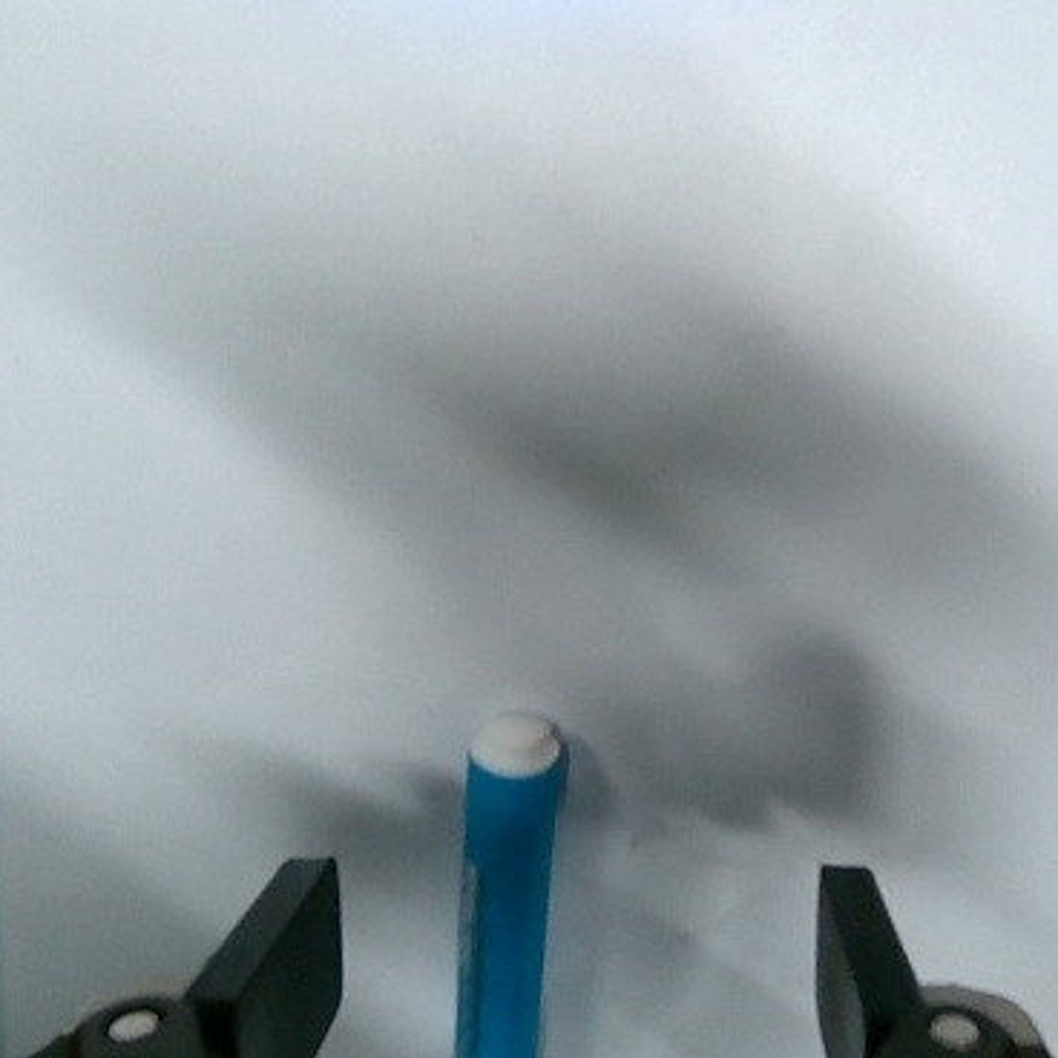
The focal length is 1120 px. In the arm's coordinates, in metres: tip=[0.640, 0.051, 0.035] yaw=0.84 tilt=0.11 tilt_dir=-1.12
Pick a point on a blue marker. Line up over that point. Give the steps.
Blue marker: at (504, 967)
Spot straight below the gripper: (605, 799)
Offset right in the image ~ -0.018 m
Offset up in the image ~ -0.025 m
Image right, in the arm's axes = (cos(yaw), sin(yaw)) = (cos(0.84), sin(0.84)) = (0.667, 0.745)
Image up, in the arm's axes = (-sin(yaw), cos(yaw)) = (-0.745, 0.667)
Move = offset right * image right + offset up * image up = -0.018 * (0.667, 0.745) + (-0.025) * (-0.745, 0.667) = (0.007, -0.030) m
New position = tip + move = (0.640, 0.051) + (0.007, -0.030) = (0.647, 0.021) m
Distance to move = sqrt(0.007**2 + (-0.030)**2) = 0.031 m
Lined up before moving (within 0.02 m)? 0.031 >= 0.02, so no
